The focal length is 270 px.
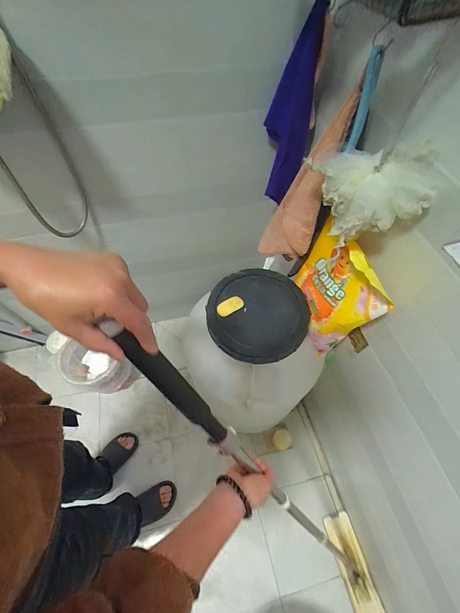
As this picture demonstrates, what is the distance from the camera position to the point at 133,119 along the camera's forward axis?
67.4cm

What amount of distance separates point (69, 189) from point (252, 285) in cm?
60.6

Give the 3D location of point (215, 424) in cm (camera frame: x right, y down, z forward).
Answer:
(-2.1, 16.9, 39.0)

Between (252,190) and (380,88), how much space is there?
489 millimetres

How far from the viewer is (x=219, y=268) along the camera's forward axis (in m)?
1.183

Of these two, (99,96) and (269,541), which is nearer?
(99,96)

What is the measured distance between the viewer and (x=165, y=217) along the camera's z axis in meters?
0.947

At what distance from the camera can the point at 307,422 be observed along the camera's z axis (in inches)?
46.19

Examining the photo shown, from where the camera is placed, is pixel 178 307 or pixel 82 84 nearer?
pixel 82 84

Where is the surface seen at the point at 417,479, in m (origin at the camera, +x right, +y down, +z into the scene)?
(0.659, 0.609, 0.957)

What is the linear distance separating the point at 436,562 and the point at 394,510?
160mm

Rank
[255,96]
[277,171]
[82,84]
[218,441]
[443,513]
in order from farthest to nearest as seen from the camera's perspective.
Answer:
[443,513] > [277,171] > [255,96] > [82,84] > [218,441]

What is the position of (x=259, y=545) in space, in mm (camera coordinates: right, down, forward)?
(114, 933, 1062)

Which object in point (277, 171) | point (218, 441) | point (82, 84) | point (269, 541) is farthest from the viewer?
point (269, 541)

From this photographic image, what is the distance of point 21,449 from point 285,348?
1.759 feet

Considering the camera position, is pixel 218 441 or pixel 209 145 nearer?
pixel 218 441

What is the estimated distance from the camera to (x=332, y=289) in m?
0.678

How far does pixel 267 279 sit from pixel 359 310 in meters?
0.261

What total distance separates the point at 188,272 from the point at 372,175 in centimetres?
82.9

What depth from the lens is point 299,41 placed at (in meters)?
0.569

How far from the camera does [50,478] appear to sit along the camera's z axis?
0.242 metres

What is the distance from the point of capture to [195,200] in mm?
928

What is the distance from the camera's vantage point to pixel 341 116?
0.502m
